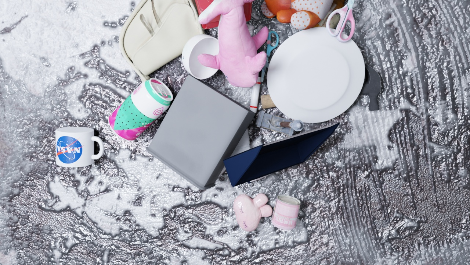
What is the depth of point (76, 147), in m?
0.845
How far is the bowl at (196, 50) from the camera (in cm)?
82.1
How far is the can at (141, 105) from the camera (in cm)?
85.7
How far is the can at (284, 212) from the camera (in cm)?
92.2
